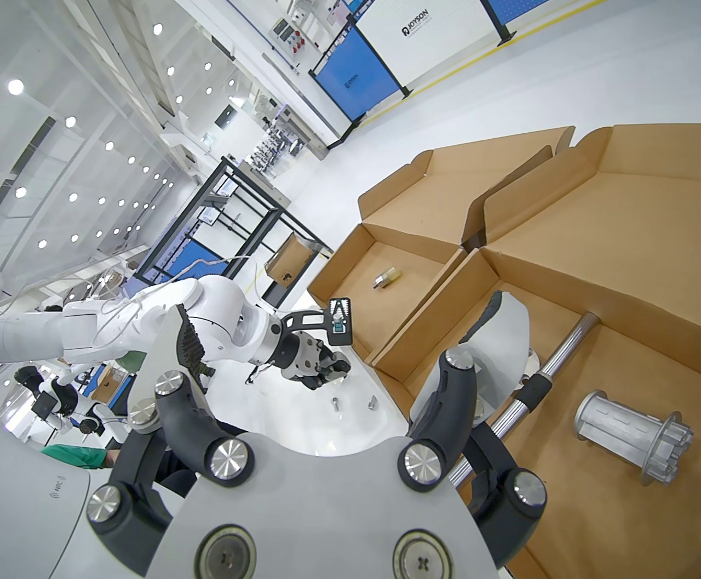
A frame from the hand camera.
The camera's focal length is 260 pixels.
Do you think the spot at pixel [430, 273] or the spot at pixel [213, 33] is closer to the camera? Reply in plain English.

Of the spot at pixel [430, 273] and the spot at pixel [213, 33], the lower depth value goes to the spot at pixel [430, 273].

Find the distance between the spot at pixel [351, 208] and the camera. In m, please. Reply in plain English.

The spot at pixel [351, 208] is at a depth of 2.58 meters.

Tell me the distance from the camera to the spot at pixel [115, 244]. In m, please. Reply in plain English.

From the lens, the spot at pixel [115, 244] is about 4.70 meters away.

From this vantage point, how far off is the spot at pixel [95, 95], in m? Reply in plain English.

The range from the camera to the spot at pixel [95, 95] is 3.21 meters.

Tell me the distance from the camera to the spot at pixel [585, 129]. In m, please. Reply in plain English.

The distance between the lens and the spot at pixel [585, 129] is 1.12 meters.

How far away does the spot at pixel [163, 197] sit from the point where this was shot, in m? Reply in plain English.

As far as I can tell, the spot at pixel [163, 197] is 4.90 meters from the camera.

